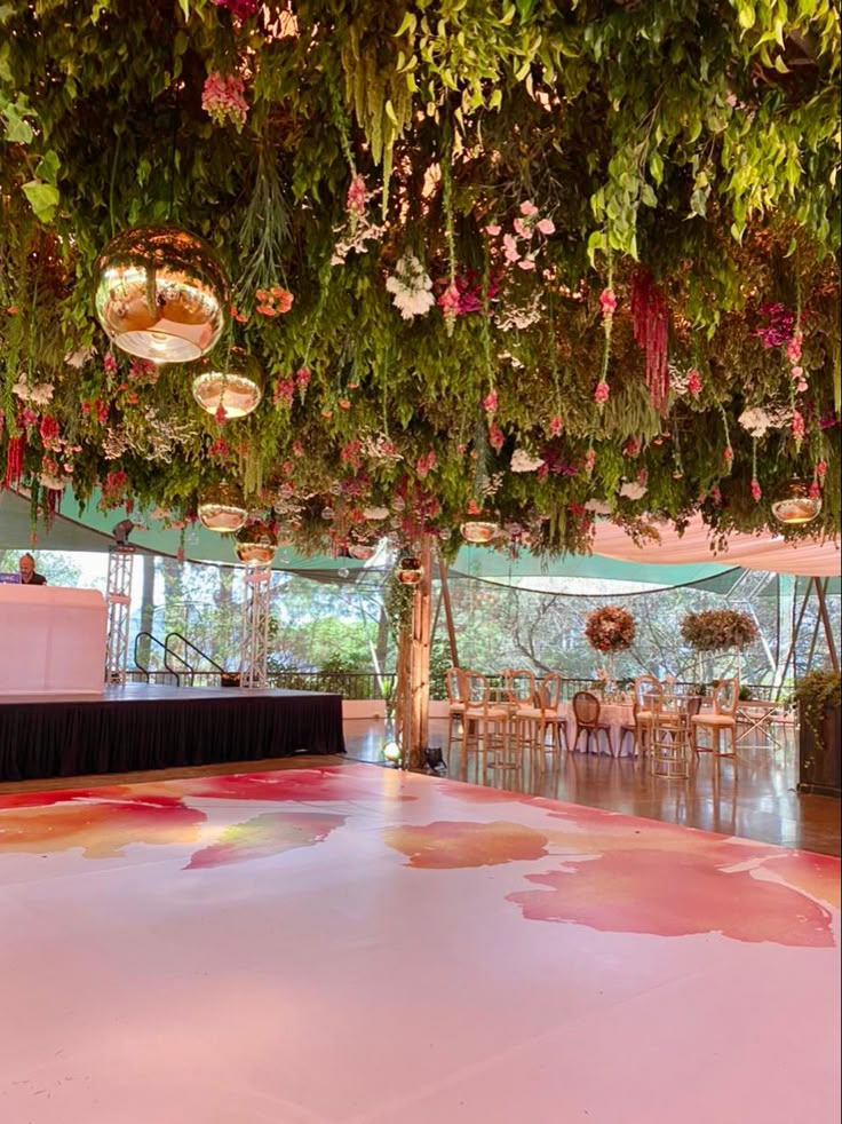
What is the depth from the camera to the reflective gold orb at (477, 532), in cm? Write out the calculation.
Edge pixels: (460, 532), (499, 532)
True size parallel to the image plane ≈ 31.7 cm
Size in pixels = 499 − 460 = 39 px
Focal length ≈ 830 px
Distance = focal length × true size ÷ size in pixels = 830 × 31.7 ÷ 39 = 674.6 cm
